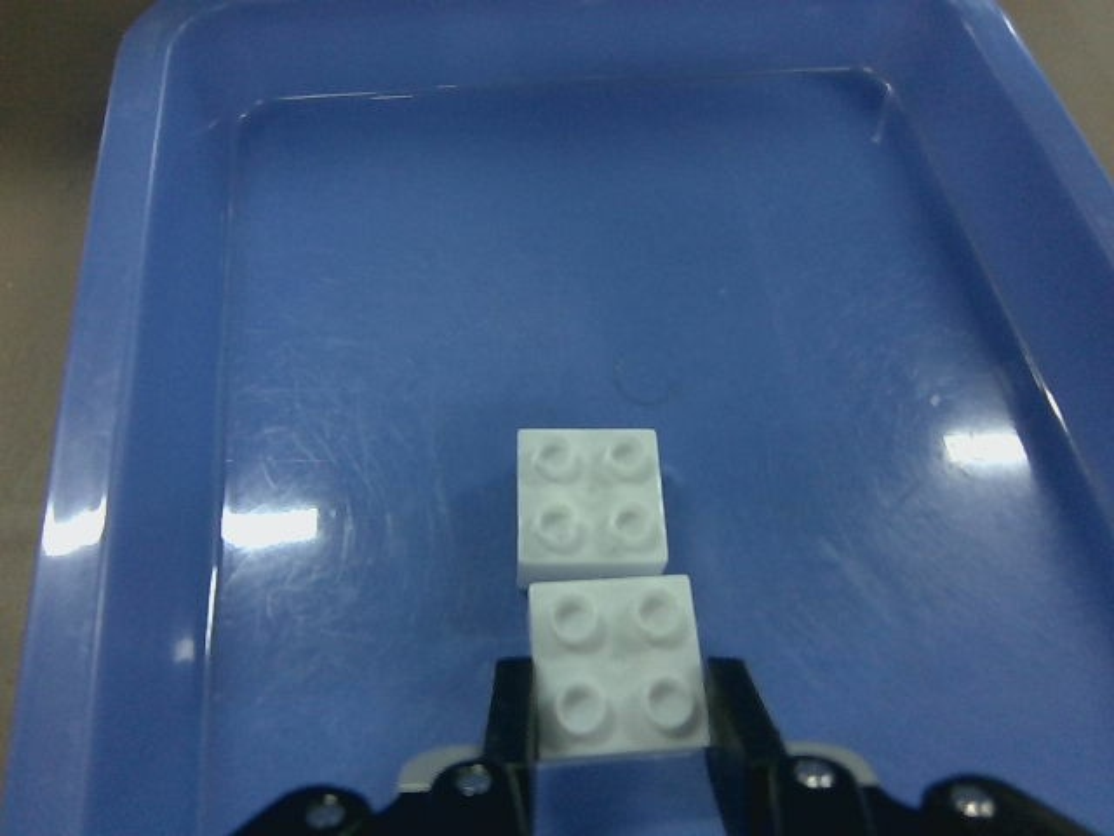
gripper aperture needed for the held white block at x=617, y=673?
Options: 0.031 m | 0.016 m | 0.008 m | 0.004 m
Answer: 0.031 m
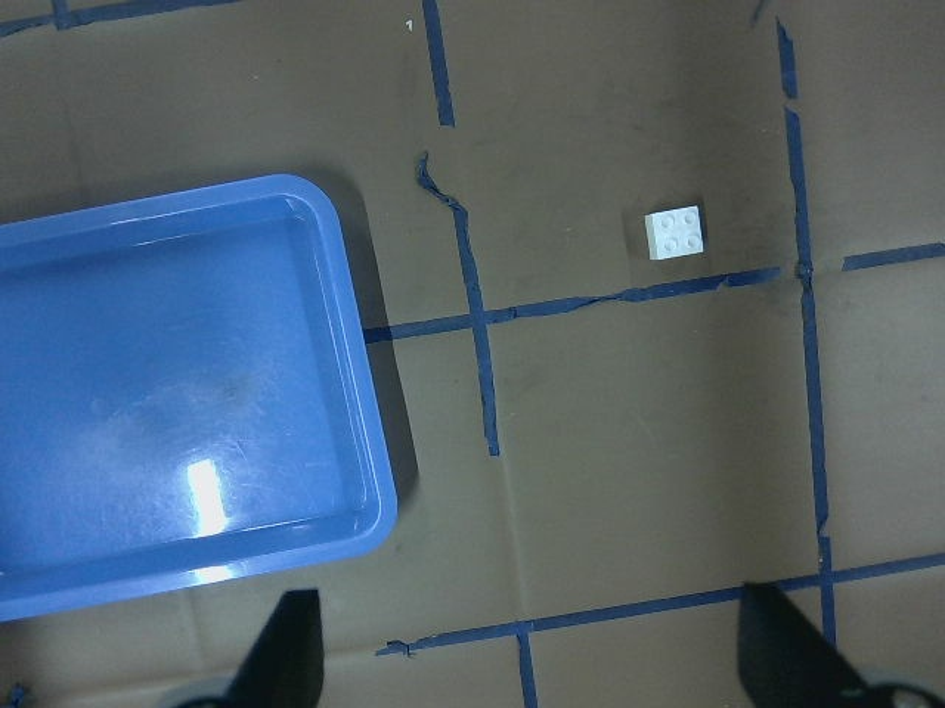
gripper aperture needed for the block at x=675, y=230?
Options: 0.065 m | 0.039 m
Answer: 0.039 m
